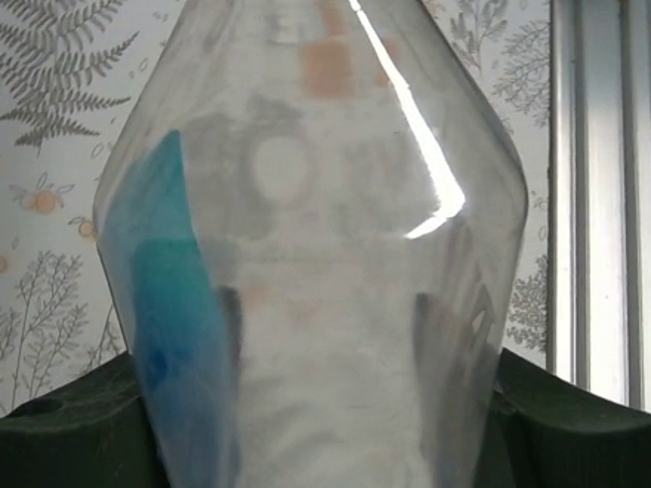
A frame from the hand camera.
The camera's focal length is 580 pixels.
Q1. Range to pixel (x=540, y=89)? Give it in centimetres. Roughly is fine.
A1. approximately 35 centimetres

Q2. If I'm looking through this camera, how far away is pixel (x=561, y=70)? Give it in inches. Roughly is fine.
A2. approximately 14 inches

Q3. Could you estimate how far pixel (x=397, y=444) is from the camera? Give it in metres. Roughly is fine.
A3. approximately 0.07 metres

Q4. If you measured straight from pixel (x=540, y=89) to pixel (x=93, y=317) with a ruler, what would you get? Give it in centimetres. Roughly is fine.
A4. approximately 29 centimetres

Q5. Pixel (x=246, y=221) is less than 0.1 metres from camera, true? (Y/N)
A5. Y

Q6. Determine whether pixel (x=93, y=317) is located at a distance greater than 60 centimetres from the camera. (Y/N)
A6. N

